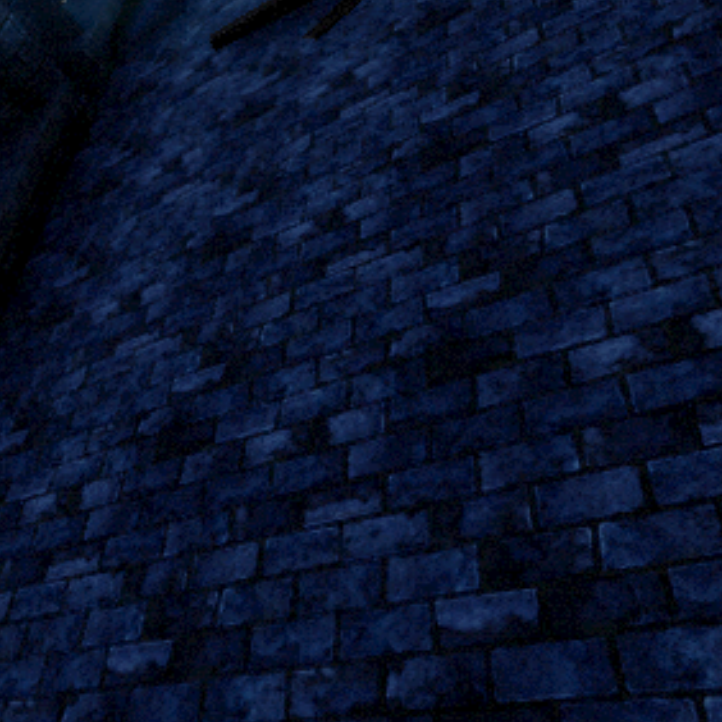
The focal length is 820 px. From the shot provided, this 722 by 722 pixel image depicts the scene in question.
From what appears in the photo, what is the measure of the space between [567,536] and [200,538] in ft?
5.23

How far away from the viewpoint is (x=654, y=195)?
11.9 ft

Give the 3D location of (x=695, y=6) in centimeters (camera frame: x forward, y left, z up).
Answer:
(428, -161, 176)

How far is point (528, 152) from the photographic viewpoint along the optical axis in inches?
165

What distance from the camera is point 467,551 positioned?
300 centimetres

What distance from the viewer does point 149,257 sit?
5465 mm

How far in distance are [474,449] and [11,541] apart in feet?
8.58

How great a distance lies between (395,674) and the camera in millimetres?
2836

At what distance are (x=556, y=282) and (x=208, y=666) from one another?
82.9 inches

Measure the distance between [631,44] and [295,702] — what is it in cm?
351

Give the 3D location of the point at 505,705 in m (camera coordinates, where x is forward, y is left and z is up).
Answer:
(2.62, -0.42, -1.04)

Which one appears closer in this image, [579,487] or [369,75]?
[579,487]

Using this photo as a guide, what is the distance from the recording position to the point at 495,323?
3.60 meters

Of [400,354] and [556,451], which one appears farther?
[400,354]

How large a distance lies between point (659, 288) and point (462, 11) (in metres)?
2.94

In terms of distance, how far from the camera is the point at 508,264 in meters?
3.78

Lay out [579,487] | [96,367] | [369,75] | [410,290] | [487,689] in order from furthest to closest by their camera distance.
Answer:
[369,75], [96,367], [410,290], [579,487], [487,689]

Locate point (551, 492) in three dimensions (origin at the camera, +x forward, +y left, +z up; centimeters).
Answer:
(299, -63, -45)

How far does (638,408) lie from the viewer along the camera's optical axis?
304 cm

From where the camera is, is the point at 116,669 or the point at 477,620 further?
the point at 116,669

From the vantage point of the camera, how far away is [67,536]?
4066 mm

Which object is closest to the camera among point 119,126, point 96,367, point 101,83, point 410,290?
point 410,290

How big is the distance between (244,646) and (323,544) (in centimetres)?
50
